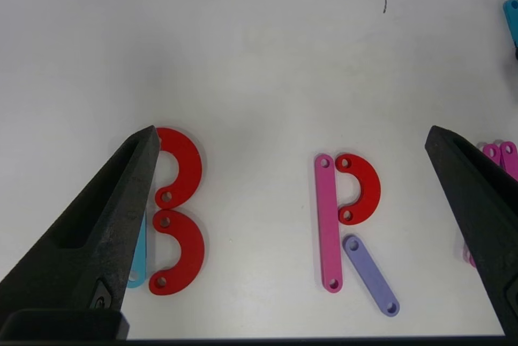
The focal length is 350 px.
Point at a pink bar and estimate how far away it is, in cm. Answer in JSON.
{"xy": [325, 182], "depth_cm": 33.4}
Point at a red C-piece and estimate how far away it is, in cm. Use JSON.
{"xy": [356, 212], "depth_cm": 33.7}
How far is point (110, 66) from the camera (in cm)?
31.6
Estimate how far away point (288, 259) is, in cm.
32.4
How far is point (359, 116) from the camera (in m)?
0.355
